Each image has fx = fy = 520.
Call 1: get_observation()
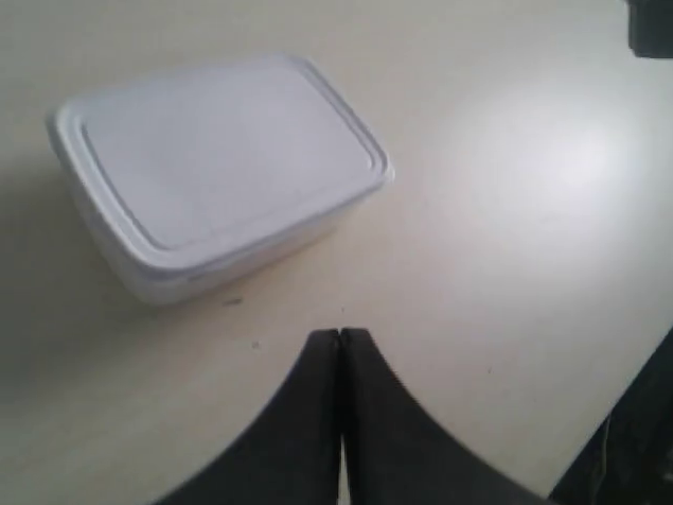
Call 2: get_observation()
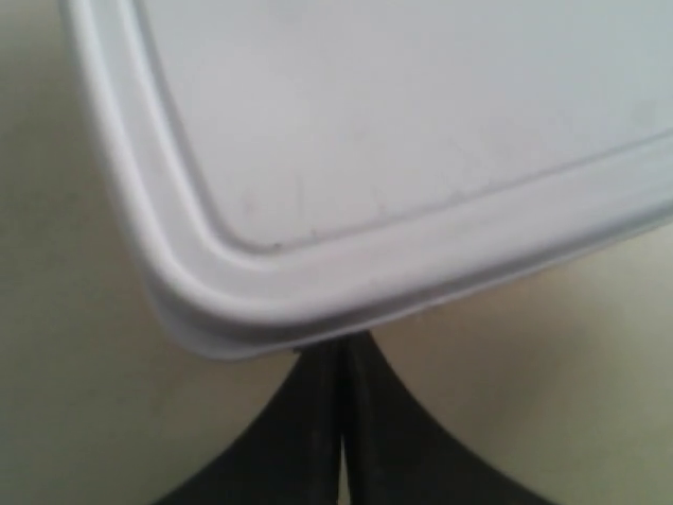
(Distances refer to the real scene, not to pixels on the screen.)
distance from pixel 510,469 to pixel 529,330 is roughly 4 cm
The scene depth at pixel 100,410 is 14 cm.
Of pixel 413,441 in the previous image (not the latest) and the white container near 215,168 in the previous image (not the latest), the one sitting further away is the white container near 215,168 in the previous image (not the latest).
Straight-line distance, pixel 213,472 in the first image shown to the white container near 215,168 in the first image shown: 26 cm.
